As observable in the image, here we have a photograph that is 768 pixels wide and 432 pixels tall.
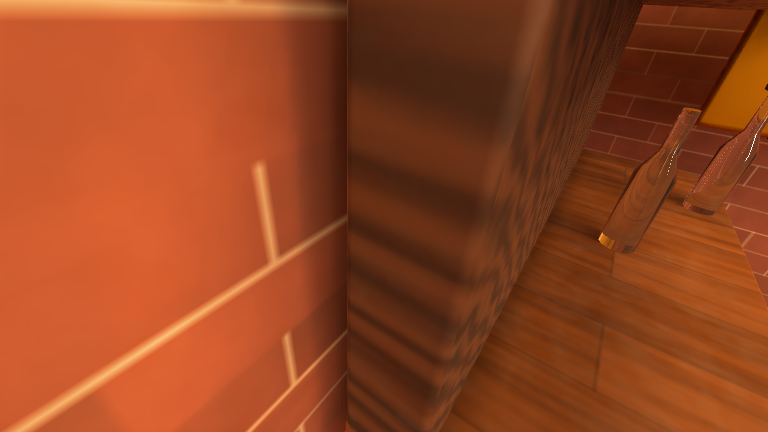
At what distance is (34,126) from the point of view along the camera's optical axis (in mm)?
126

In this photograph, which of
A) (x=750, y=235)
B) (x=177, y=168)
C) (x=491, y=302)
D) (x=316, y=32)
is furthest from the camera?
(x=750, y=235)

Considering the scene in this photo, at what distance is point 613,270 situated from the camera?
0.661 m

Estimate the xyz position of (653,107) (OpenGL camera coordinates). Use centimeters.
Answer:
(117.2, 47.2, -141.7)

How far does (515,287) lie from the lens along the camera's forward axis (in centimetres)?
60.3

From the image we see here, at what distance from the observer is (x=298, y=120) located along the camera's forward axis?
23.4 cm

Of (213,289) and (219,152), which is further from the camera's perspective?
(213,289)

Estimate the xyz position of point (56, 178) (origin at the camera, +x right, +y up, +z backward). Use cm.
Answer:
(-13.7, 1.6, -13.7)

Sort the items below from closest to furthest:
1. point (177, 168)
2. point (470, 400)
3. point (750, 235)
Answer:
1. point (177, 168)
2. point (470, 400)
3. point (750, 235)

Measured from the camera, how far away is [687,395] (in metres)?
0.447

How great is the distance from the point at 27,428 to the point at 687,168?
2006 millimetres

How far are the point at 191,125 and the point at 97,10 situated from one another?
0.186 ft

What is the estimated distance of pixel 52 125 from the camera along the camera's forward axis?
0.426 ft

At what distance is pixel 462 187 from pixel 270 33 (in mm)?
144

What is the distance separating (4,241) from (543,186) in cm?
40.5

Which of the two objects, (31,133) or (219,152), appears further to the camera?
(219,152)

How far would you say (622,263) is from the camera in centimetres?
68.2

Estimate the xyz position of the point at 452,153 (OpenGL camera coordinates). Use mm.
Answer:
(34, 31, -162)

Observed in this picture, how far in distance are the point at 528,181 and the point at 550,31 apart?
126 millimetres

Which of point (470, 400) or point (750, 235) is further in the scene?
point (750, 235)

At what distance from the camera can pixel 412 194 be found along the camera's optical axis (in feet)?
0.614

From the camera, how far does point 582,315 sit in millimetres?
556

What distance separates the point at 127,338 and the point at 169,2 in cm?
17.8
